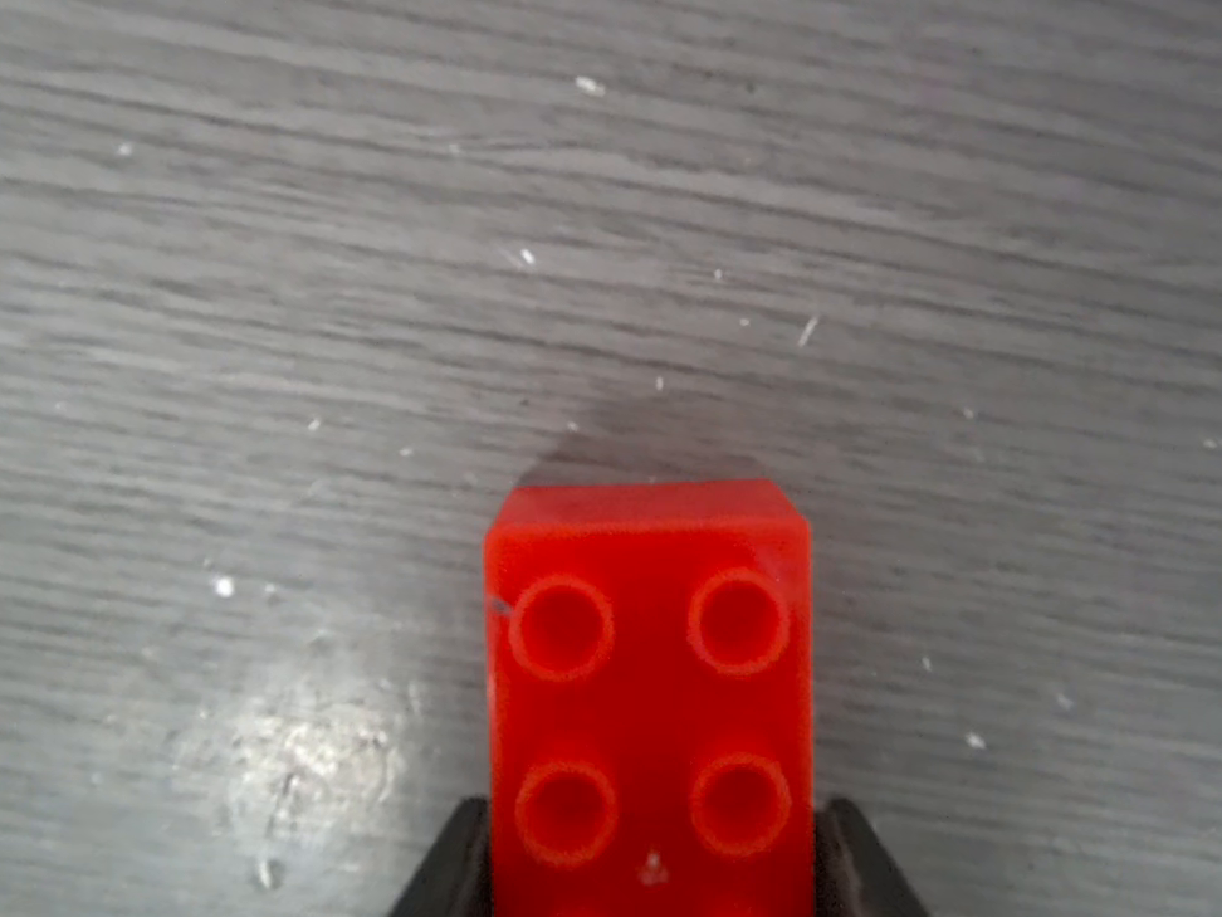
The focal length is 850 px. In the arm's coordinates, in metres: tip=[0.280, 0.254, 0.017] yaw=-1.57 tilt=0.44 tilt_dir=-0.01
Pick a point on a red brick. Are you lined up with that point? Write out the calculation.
Red brick: at (651, 642)
Spot straight below the gripper: (676, 838)
Offset right in the picture ≈ -0.002 m
Offset up in the picture ≈ 0.027 m
Picture right, in the arm's axes = (cos(yaw), sin(yaw)) = (cos(-1.57), sin(-1.57)) = (0.001, -1.000)
Picture up, in the arm's axes = (-sin(yaw), cos(yaw)) = (1.000, 0.001)
Move = offset right · picture right + offset up · picture up = -0.002 · (0.001, -1.000) + 0.027 · (1.000, 0.001) = (0.027, 0.002) m
Target = tip + move = (0.280, 0.254) + (0.027, 0.002) = (0.307, 0.256) m
Distance to move = √(0.027² + 0.002²) = 0.027 m
Lined up (within 0.02 m)? 0.027 ≥ 0.02, so no
